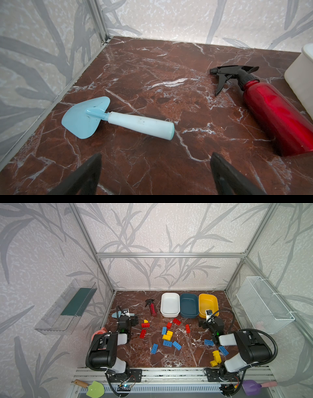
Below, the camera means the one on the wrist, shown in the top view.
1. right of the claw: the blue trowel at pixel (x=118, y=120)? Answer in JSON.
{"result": false}
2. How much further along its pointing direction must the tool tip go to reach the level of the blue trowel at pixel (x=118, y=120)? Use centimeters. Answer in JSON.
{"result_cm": 7.5}
